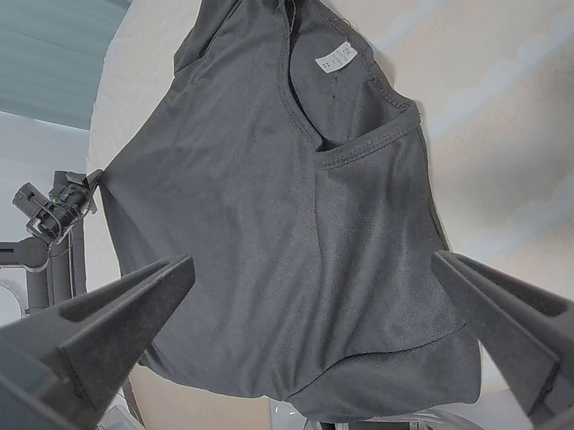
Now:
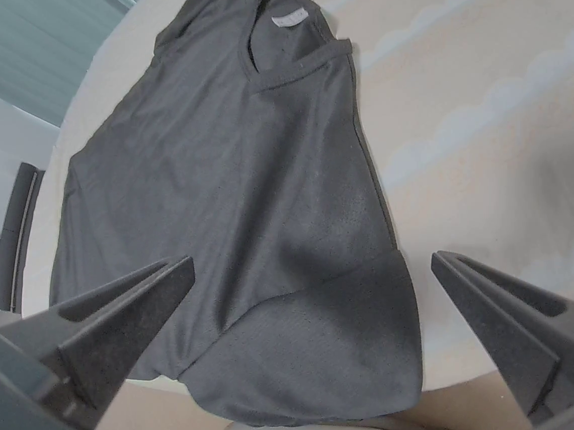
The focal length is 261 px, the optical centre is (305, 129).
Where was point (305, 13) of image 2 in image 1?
[352, 51]
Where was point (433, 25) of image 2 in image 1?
[507, 91]
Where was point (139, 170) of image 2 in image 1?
[198, 213]
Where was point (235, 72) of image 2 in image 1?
[281, 117]
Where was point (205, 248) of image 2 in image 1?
[293, 304]
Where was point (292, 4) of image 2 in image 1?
[333, 34]
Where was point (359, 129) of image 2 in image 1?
[434, 211]
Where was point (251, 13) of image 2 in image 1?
[284, 40]
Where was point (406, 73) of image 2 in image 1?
[480, 151]
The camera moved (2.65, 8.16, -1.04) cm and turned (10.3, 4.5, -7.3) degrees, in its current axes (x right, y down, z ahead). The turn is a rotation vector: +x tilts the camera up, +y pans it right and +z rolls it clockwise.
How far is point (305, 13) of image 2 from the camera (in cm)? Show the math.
Same point in image 1: (352, 51)
Lens distortion: too large to triangulate
Depth by eye ~ 22.3 cm
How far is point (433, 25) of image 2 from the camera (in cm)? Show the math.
Same point in image 1: (507, 91)
Lens distortion: too large to triangulate
Depth by eye ~ 14.8 cm
